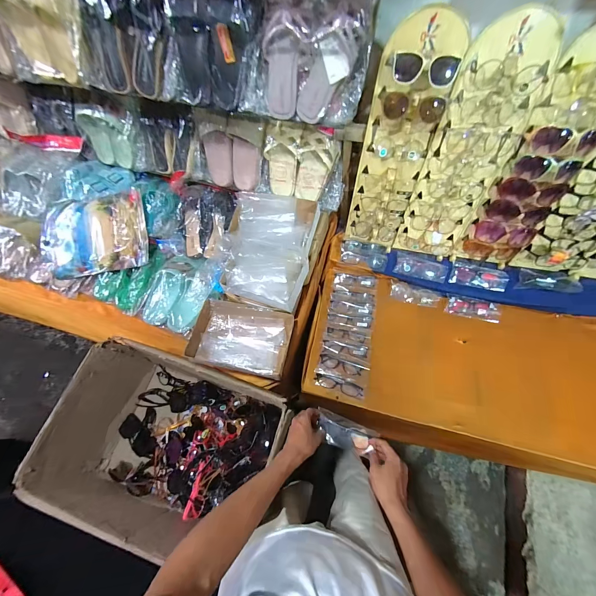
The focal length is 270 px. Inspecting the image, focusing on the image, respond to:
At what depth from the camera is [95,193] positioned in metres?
0.825

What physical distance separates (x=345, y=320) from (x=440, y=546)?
102.5cm

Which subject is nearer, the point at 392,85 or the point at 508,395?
the point at 392,85

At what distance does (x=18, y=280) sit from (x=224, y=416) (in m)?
0.752

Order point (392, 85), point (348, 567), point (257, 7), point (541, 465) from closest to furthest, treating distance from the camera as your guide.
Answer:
point (348, 567), point (257, 7), point (392, 85), point (541, 465)

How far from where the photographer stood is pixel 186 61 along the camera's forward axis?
1.860ft

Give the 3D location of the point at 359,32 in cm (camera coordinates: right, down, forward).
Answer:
(11.0, -47.2, 48.1)

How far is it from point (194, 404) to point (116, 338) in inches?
11.73

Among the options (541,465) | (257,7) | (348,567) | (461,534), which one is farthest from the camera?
(461,534)

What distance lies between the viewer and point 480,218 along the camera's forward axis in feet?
2.378

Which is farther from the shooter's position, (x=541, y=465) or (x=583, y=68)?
(x=541, y=465)

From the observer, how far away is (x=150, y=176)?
0.890m

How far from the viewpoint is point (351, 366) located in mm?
774

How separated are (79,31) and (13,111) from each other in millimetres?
556

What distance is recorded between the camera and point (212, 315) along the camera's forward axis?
0.726m

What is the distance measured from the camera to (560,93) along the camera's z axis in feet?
1.733

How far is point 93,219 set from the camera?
0.808m

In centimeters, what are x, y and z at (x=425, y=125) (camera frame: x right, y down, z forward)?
(28.9, -39.3, 61.5)

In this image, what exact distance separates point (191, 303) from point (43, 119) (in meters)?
0.798

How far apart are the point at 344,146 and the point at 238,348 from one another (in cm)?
59.0

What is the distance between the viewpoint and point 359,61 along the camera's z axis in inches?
20.02

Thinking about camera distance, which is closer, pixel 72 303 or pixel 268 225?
pixel 268 225

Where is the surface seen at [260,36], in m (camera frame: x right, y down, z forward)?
(-0.072, -0.506, 0.524)
